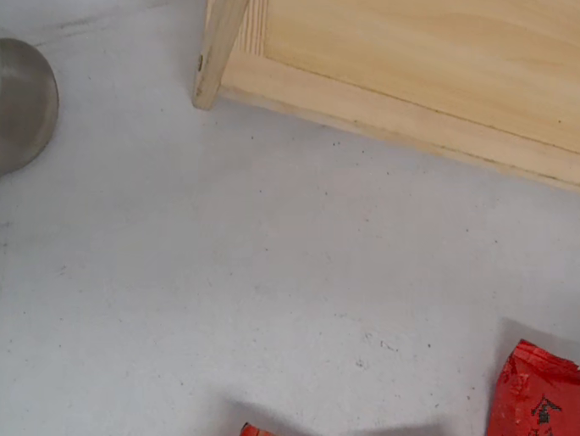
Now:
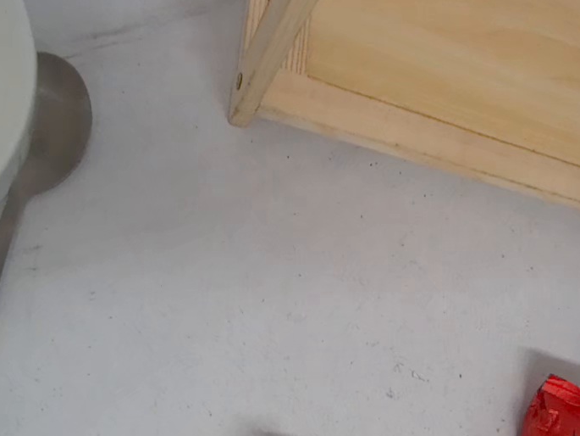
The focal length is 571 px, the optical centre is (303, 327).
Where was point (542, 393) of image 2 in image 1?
[512, 358]
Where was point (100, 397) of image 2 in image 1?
[72, 367]
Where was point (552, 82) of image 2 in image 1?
[506, 62]
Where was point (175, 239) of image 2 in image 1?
[143, 216]
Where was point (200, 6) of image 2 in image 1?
out of view
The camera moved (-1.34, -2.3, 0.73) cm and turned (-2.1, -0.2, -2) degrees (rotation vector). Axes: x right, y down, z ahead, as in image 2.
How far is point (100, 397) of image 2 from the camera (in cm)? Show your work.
In image 1: (72, 367)
Lens distortion: small
Corrected for the turn = (72, 367) rotated by (2.1, 0.2, 2) degrees = (74, 338)
Shift in y = 338 - 397 = -59 px
Pixels from centre = 338 - 327 = 11 px
Depth = (focal length * move down - pixels from centre * move ahead) / shift = (571 * (-2.3) - 11 * 0.73) / (-59) = (-1313.3 - 8.03) / (-59) = -1321.33 / (-59) = 22.4 cm
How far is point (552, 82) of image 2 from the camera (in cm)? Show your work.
In image 1: (506, 62)
Lens distortion: small, but non-square pixels can throw off triangulation
Depth: about 30.6 cm
